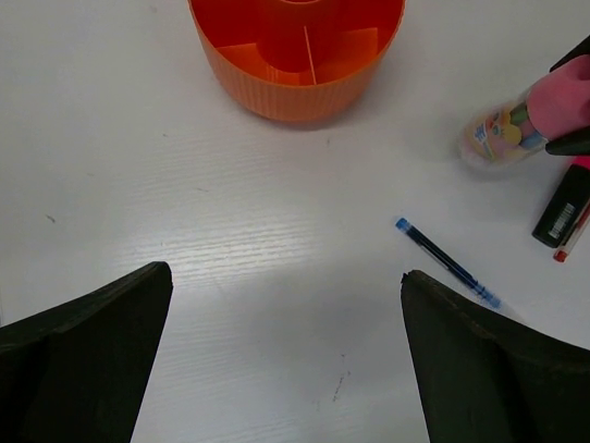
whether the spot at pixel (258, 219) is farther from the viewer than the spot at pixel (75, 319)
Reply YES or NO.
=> YES.
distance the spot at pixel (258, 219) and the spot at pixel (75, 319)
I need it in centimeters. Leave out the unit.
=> 27.1
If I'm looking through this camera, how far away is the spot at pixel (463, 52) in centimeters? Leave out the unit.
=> 39.0
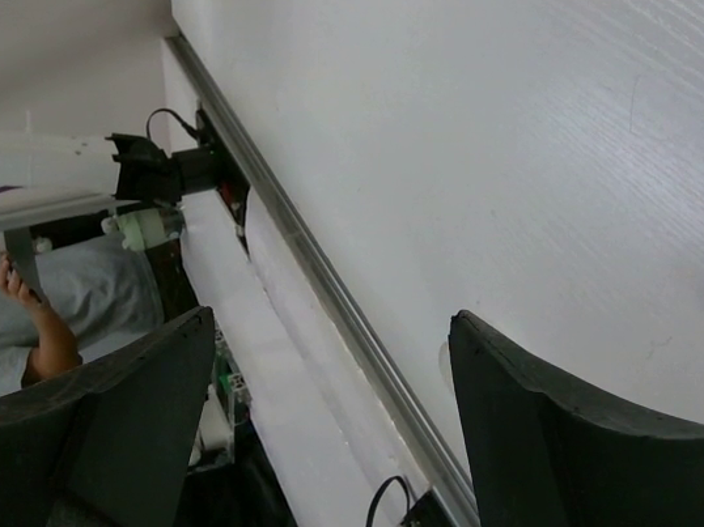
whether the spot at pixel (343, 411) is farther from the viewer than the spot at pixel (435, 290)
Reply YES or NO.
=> YES.
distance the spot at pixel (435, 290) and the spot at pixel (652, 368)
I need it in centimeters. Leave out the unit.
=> 15.6
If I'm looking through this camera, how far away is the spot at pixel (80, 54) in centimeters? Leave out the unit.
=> 80.6
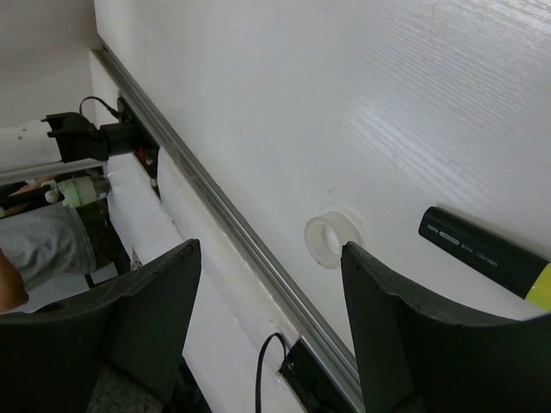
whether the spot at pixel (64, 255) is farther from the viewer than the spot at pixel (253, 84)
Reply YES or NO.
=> YES.
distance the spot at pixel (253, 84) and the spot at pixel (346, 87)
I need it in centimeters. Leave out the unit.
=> 12.6
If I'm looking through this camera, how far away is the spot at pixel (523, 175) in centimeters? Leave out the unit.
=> 18.8
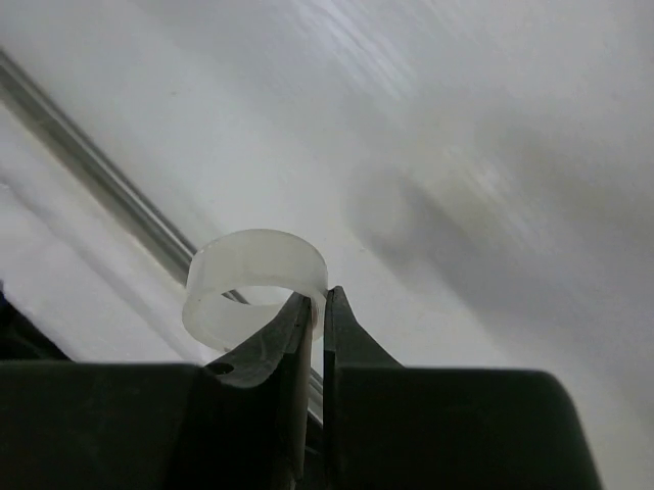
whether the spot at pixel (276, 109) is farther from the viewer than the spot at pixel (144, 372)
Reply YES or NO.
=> YES.
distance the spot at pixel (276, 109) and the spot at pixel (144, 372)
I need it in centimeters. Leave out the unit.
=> 19.2
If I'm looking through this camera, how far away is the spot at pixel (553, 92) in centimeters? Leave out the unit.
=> 14.4
